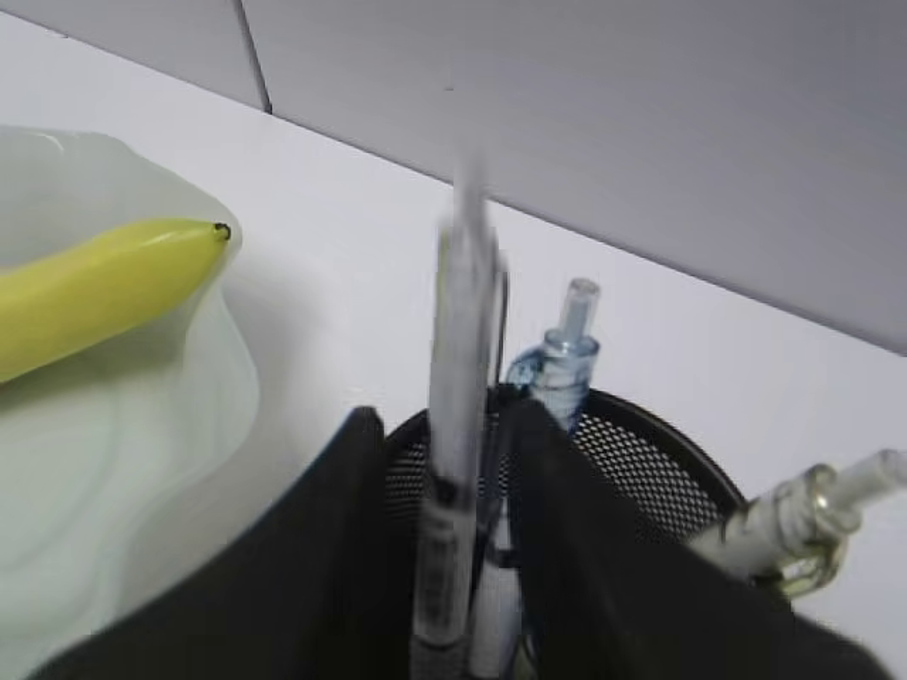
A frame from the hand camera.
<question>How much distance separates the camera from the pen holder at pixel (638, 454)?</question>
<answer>13.6 cm from the camera.</answer>
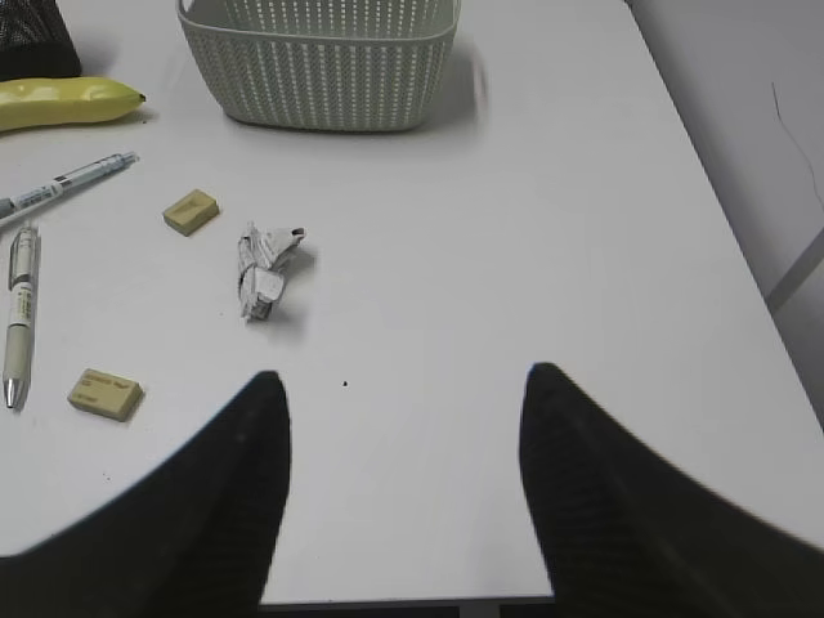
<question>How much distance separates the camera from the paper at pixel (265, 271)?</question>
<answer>38.8 cm from the camera.</answer>
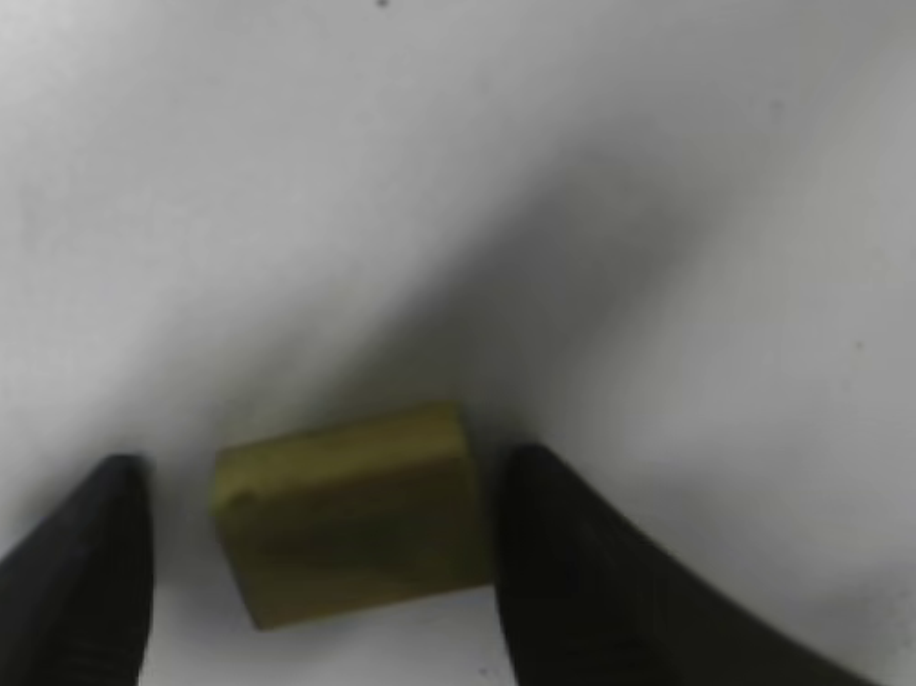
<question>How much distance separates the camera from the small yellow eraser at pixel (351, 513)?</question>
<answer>10.7 cm from the camera.</answer>
